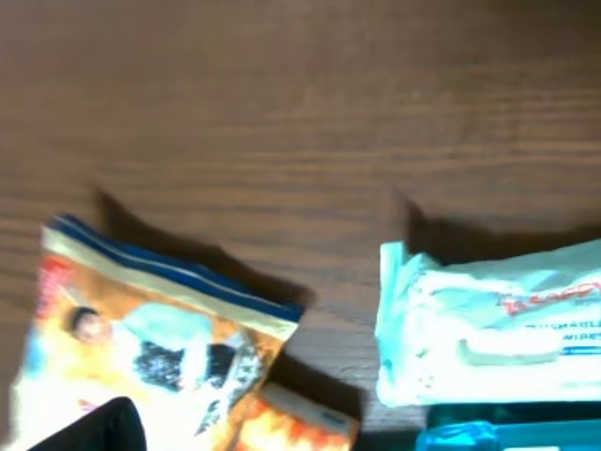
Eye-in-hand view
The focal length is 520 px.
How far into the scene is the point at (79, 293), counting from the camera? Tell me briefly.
Approximately 27 cm.
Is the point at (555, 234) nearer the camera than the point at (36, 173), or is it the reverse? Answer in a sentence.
The point at (555, 234) is nearer the lens.
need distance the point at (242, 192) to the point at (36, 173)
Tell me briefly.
Around 13 cm.
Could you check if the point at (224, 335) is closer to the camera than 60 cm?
Yep.
